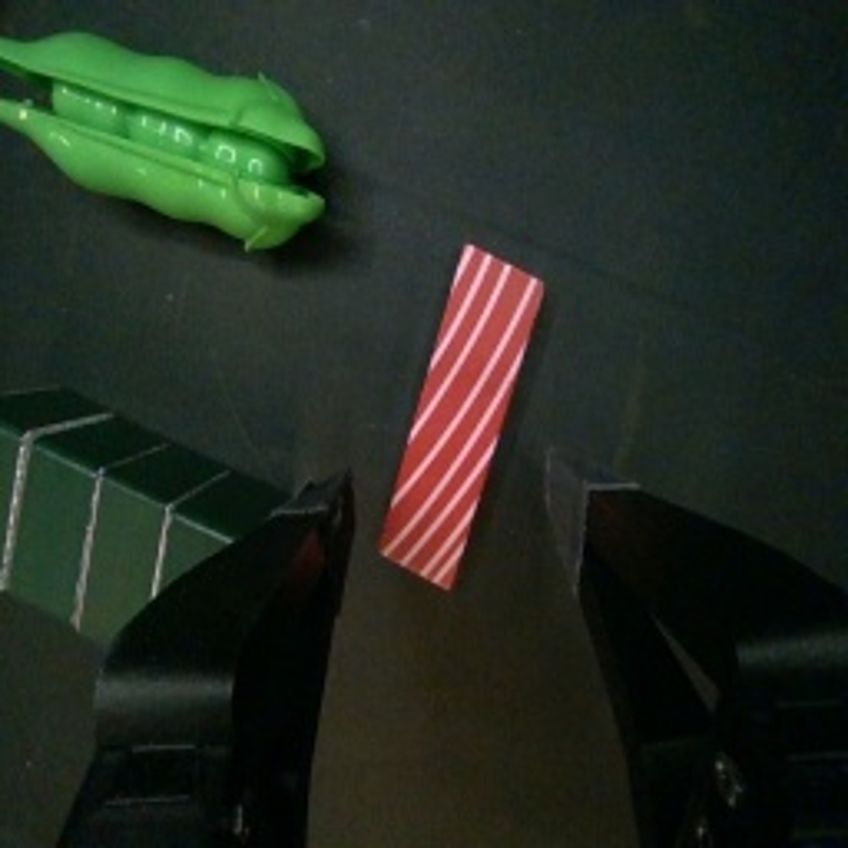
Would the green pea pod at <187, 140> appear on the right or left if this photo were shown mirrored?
Right.
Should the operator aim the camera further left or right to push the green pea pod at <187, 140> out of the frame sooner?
Right.
